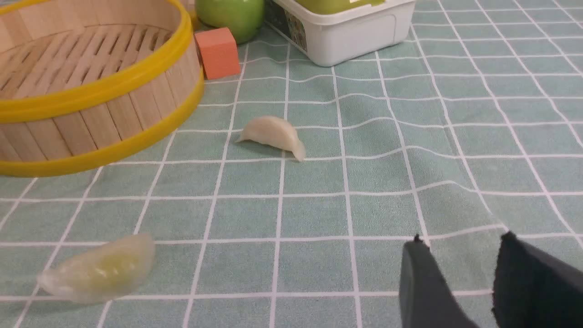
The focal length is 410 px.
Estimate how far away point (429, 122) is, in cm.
35.3
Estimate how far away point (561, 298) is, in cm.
8.3
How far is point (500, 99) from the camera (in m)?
0.37
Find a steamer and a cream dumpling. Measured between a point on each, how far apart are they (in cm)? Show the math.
Steamer: pixel (105, 114), depth ≈ 30.6 cm
Cream dumpling: pixel (273, 134), depth ≈ 32.3 cm
Offset across the image ≈ 12.3 cm
Depth offset = 32.3 − 30.6 = 1.7 cm
Distance = √(offset across the image² + depth offset²) = √(12.3² + 1.7²) = 12.4 cm
